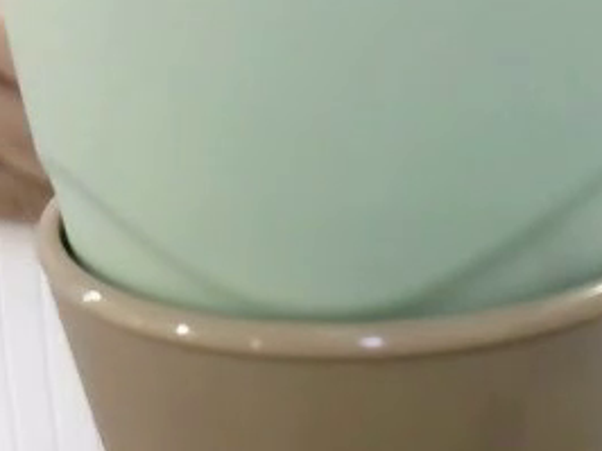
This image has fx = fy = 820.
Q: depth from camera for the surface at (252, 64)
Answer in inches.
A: It's 2.4 inches away.
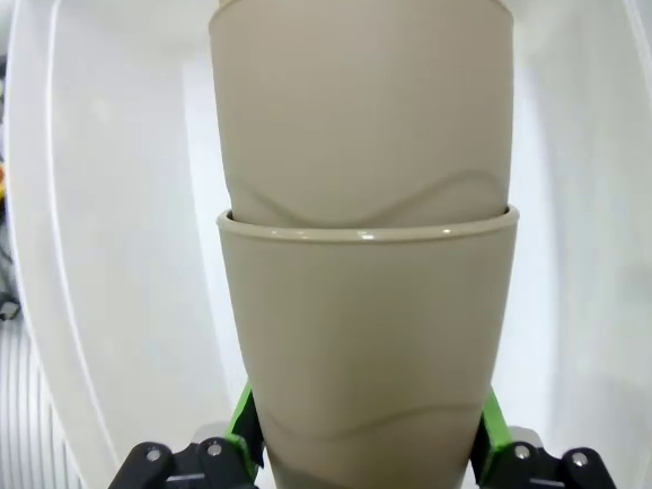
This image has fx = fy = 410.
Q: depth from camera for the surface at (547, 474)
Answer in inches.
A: It's 3.1 inches away.
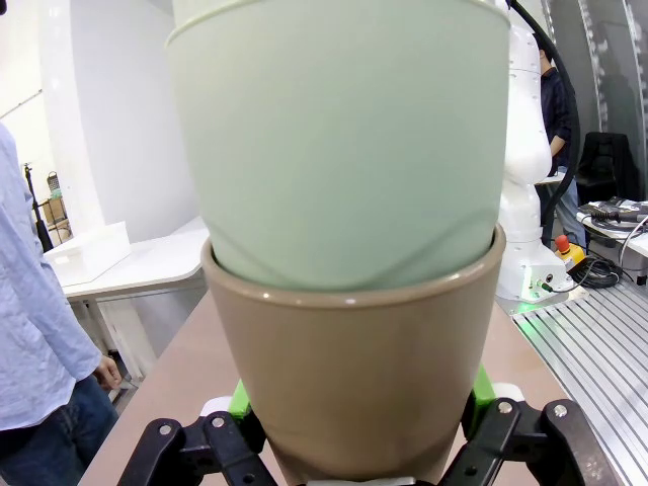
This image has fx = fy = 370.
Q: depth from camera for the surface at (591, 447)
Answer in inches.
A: It's 2.4 inches away.
